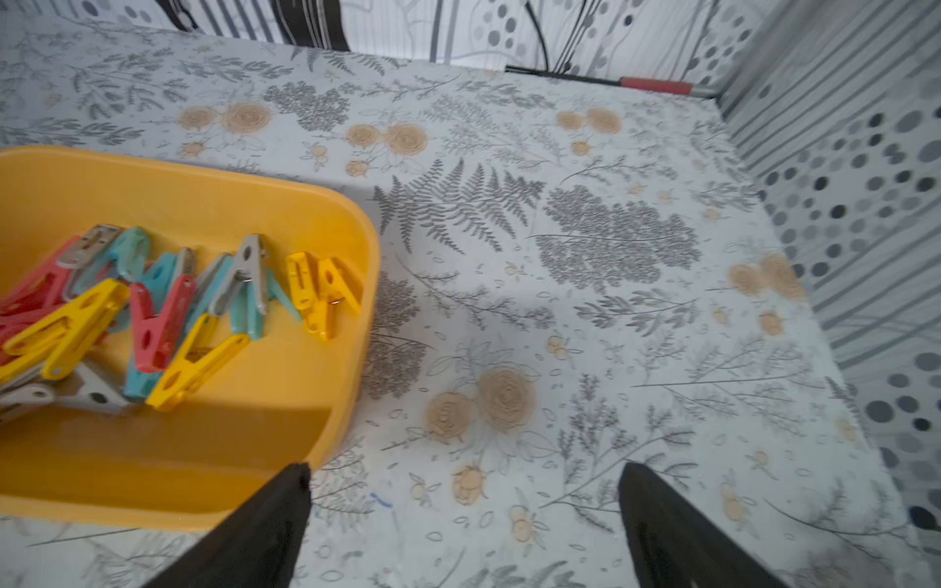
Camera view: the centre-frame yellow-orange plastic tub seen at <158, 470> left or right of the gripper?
Left.
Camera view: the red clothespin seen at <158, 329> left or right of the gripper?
Left.
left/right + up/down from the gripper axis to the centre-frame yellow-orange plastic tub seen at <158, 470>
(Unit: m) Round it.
Left by 0.17 m; down by 0.08 m.
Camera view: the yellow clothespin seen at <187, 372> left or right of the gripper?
Left.
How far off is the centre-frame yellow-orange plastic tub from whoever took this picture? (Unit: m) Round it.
0.18 m.
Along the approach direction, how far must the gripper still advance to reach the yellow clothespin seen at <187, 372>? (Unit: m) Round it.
0.09 m.
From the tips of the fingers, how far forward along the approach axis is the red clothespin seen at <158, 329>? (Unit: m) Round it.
0.11 m.
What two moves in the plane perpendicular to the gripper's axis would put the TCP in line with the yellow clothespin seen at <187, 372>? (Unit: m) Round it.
Left by 0.17 m; down by 0.04 m.
